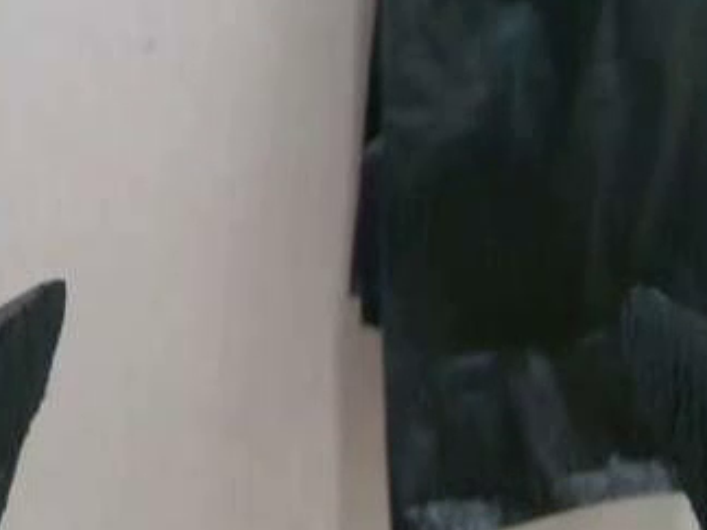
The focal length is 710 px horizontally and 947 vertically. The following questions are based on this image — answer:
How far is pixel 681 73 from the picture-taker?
1.644ft

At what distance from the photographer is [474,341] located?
48.7 centimetres

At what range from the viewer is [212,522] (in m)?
0.611

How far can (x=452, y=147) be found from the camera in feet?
1.500

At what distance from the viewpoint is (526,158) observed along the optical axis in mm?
475

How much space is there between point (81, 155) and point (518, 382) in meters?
0.337

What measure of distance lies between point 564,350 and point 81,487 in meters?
0.397

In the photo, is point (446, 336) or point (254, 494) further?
point (254, 494)

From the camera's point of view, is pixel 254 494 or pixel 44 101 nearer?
pixel 44 101

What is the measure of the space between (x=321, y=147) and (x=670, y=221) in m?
0.254

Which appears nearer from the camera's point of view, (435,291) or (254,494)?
(435,291)

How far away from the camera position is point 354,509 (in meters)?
0.637

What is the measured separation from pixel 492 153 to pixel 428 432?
14.5 centimetres

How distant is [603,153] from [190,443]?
361 millimetres

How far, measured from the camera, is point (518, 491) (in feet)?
1.699

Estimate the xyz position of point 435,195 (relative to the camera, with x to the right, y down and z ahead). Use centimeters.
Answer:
(5.2, -3.3, 45.9)

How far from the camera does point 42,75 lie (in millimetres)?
482

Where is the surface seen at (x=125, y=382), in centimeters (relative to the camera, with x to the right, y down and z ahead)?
(-18.5, 7.2, 55.8)

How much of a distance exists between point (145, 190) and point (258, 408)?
0.169m

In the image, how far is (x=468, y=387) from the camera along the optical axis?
49.0cm

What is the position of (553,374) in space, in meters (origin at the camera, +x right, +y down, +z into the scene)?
(0.142, 0.059, 0.515)
